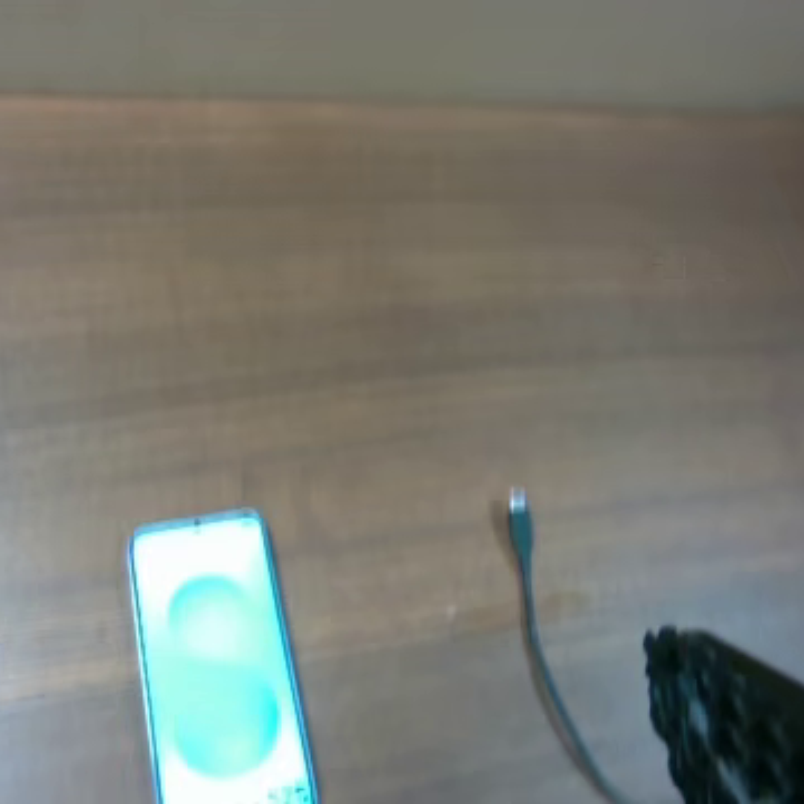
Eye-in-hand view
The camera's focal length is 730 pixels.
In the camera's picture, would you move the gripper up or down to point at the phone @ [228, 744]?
down
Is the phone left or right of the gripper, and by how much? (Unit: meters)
0.047 metres left
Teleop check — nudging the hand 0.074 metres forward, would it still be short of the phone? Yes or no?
yes
